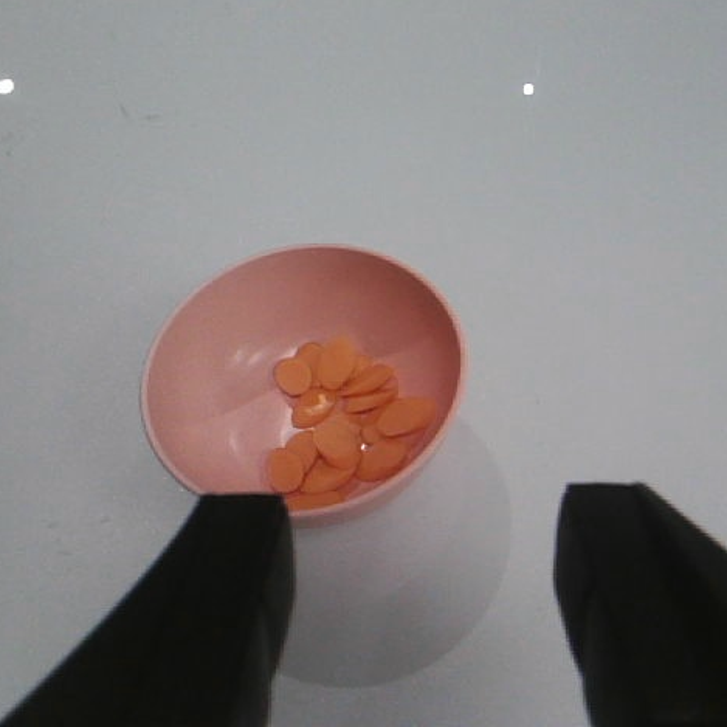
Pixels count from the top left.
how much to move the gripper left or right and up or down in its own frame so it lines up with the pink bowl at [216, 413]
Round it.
left by 9 centimeters, down by 8 centimeters
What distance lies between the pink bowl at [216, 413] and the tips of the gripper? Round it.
25 centimeters
